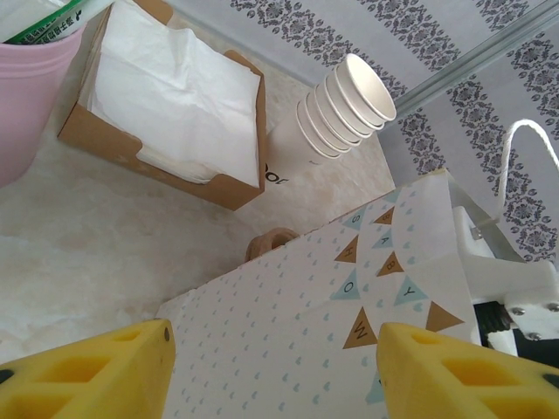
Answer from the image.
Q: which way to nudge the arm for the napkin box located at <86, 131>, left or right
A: Left
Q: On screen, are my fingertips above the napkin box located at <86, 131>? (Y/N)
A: N
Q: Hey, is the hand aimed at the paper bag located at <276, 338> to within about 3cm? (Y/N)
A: N
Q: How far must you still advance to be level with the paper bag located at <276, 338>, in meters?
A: 0.055m
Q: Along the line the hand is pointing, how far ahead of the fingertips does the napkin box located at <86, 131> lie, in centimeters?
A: 23.2cm
